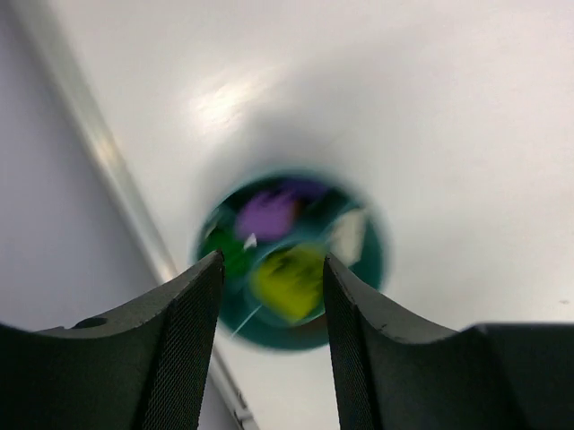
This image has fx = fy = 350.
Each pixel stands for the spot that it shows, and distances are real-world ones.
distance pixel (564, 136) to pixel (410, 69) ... 176 millimetres.
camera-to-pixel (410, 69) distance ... 322 millimetres.
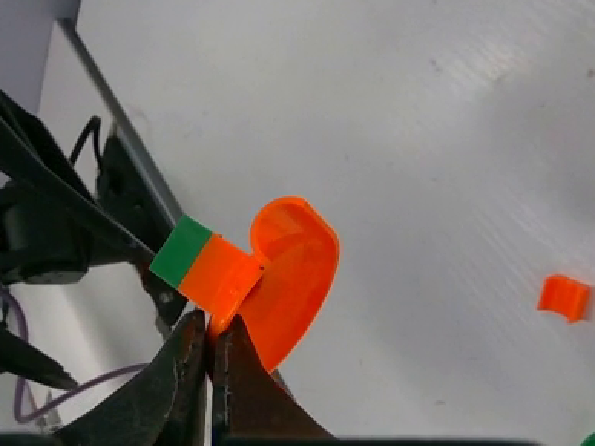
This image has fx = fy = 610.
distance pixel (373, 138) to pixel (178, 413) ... 286 millimetres.
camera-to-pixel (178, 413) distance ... 83 millimetres.
